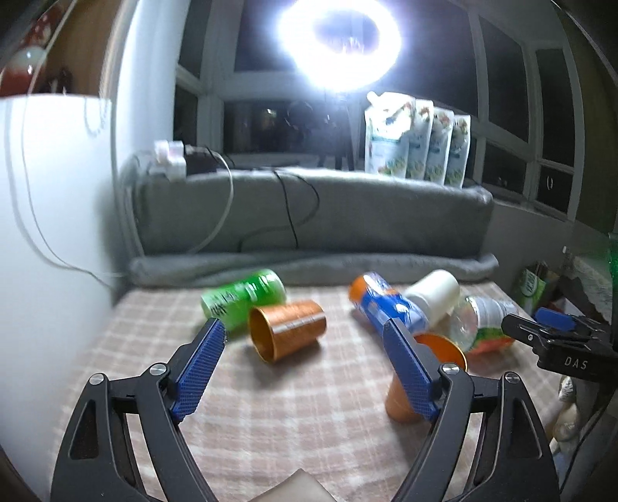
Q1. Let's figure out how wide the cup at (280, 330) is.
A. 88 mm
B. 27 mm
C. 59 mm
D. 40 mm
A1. C. 59 mm

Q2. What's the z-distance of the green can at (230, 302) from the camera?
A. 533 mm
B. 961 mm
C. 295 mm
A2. C. 295 mm

